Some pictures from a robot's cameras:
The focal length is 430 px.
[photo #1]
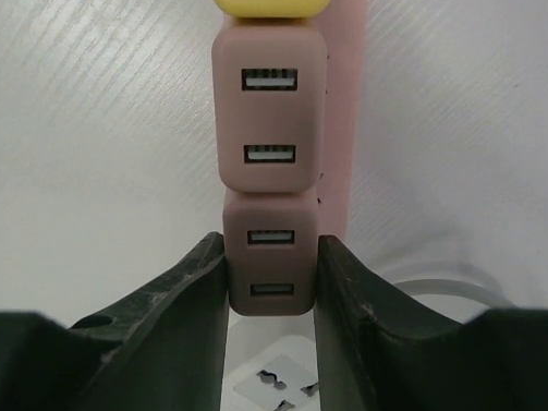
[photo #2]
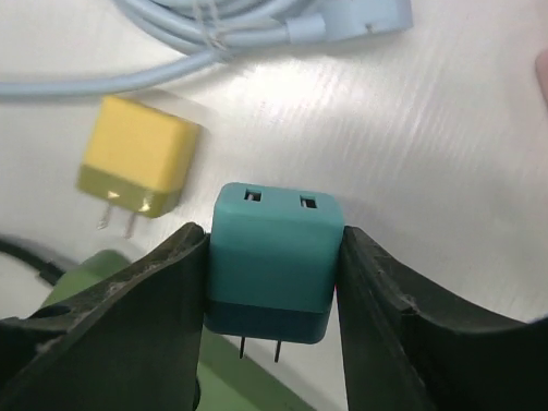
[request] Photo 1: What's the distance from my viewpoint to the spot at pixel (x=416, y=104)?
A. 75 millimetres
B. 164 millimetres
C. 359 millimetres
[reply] B
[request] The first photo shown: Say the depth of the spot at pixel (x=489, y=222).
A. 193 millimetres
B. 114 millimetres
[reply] A
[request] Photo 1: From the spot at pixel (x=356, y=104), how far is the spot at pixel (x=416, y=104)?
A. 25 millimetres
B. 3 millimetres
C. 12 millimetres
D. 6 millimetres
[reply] A
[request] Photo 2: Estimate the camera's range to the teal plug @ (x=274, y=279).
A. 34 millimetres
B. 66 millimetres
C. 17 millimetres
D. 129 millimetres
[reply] D
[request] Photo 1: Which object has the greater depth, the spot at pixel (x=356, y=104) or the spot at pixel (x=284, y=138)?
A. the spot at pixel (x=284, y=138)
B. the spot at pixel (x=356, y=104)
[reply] B
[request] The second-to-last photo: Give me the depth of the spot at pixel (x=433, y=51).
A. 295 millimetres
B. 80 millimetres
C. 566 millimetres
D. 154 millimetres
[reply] D
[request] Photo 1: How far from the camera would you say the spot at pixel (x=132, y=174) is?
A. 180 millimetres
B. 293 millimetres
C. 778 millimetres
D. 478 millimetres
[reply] A
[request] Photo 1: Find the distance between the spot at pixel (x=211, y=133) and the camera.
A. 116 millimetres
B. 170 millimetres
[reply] B
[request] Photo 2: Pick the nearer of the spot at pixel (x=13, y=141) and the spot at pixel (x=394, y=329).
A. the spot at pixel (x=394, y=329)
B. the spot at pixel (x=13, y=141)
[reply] A
